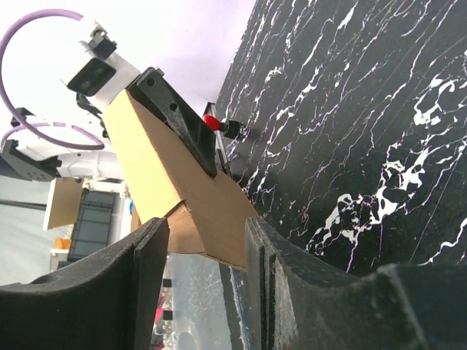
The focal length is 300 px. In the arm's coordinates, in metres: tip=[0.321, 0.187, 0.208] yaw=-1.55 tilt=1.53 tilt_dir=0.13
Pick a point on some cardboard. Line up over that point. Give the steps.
Cardboard: at (207, 210)
Spot straight below the gripper: (452, 266)
Gap right in the picture: about -0.036 m
Gap up in the picture: about 0.027 m
Picture right, in the arm's axes = (cos(yaw), sin(yaw)) = (cos(-1.55), sin(-1.55)) = (0.021, -1.000)
Picture up, in the arm's axes = (-sin(yaw), cos(yaw)) = (1.000, 0.021)
Move = gap right * picture right + gap up * picture up = -0.036 * (0.021, -1.000) + 0.027 * (1.000, 0.021) = (0.026, 0.037) m
Goal = tip + move = (0.321, 0.187) + (0.026, 0.037) = (0.347, 0.224) m
Length of the move = sqrt(0.026^2 + 0.037^2) = 0.045 m
Lined up before moving (within 0.02 m)? 0.045 >= 0.02, so no
